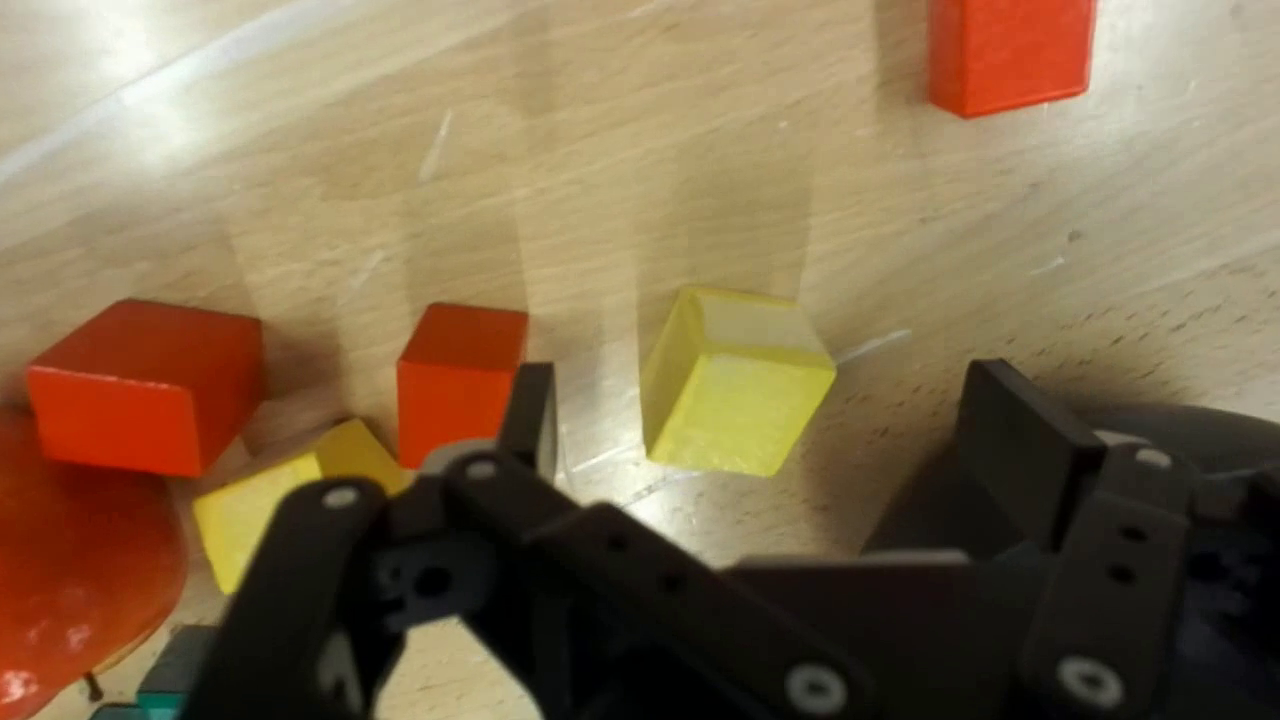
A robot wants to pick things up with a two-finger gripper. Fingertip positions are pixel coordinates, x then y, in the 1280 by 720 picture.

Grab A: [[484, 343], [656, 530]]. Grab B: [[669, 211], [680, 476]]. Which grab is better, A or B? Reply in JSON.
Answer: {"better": "B", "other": "misses"}

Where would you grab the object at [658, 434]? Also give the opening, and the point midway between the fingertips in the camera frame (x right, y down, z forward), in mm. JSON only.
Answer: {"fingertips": [[587, 347], [851, 381]], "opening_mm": 74, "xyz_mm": [22, 0, 202]}

